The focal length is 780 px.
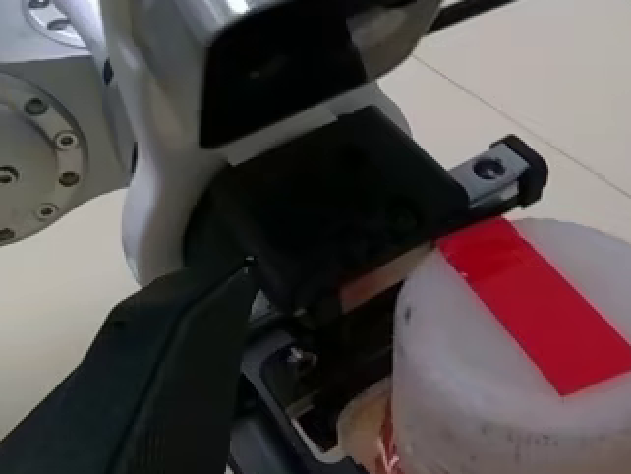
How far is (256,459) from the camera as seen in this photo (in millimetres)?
134

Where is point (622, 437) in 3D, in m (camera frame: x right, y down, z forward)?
(0.037, 0.024, 0.091)

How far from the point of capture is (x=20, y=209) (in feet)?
0.700

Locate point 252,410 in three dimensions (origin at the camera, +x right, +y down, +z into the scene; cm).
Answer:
(-1.1, 3.0, 13.7)

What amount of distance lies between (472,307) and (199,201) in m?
0.069

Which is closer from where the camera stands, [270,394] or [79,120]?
[270,394]

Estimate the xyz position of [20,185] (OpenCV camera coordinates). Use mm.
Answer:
(-75, -13, 207)

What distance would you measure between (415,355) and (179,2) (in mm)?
53

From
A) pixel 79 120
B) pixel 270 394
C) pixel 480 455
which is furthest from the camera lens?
pixel 79 120

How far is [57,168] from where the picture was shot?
20.9 centimetres

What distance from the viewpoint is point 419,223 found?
13.6cm

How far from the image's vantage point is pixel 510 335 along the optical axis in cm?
10.0

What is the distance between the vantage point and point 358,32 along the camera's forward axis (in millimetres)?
115

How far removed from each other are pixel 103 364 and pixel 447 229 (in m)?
0.076

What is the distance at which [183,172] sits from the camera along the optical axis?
145 mm

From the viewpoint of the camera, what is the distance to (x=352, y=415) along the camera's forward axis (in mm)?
134

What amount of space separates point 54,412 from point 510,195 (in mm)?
99

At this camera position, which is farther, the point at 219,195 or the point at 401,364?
the point at 219,195

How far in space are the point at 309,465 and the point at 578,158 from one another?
33.4cm

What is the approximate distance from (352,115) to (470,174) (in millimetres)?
27

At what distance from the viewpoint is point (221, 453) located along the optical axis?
87 millimetres

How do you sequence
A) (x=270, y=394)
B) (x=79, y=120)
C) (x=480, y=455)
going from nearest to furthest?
(x=480, y=455), (x=270, y=394), (x=79, y=120)
